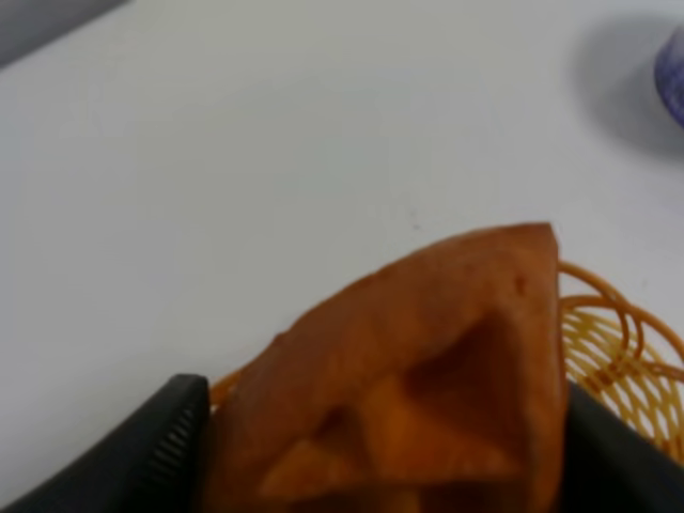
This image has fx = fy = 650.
Q: How far apart, point to point, are the single bakery located at 428,374 and the spot at pixel 635,215 (m)?
A: 0.234
Q: the spot at pixel 91,421 further from lens than the single bakery located at 428,374
Yes or no?
A: yes
Q: I'd like the distance from the camera to the spot at pixel 150,217. Answer in m.
A: 0.268
